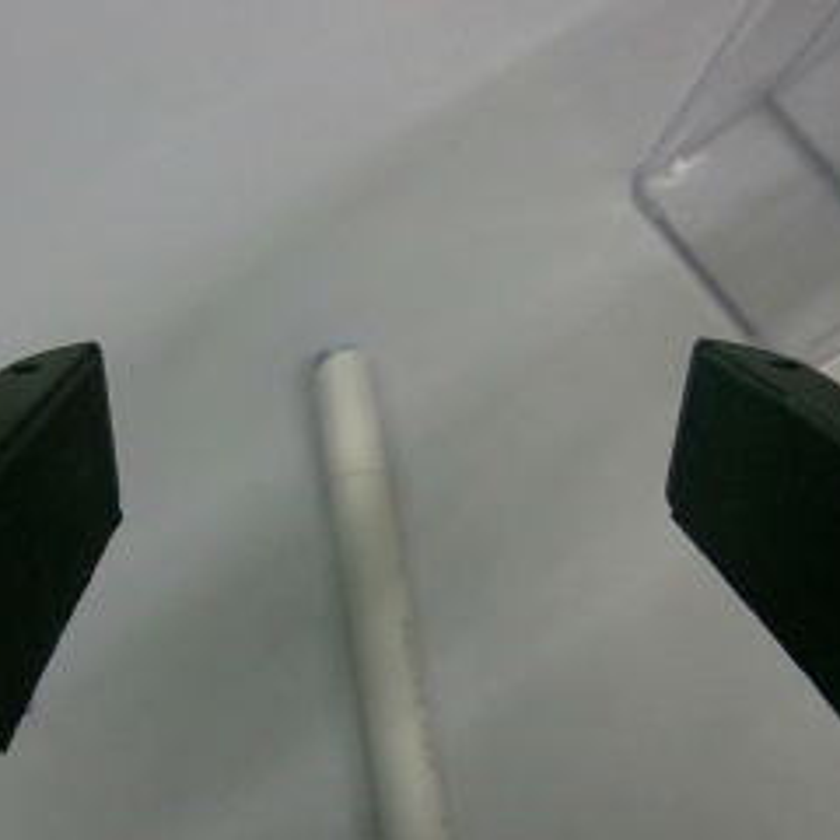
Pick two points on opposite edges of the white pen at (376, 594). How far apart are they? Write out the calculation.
Real size ≈ 1.4 cm
Edge pixels: (346, 600), (411, 589)
Apparent size = sqrt((411 - 346)^2 + (600 - 589)^2) = 66 px
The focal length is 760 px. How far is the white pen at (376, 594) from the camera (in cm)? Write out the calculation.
Depth = focal length * real size / apparent size = 760 * 1.4 / 66 = 16.1 cm
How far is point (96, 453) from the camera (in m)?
0.098
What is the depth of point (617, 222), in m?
0.183
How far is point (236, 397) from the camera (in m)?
0.174
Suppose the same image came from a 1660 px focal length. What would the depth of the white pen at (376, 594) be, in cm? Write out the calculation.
Depth = focal length * real size / apparent size = 1660 * 1.4 / 66 = 35.2 cm
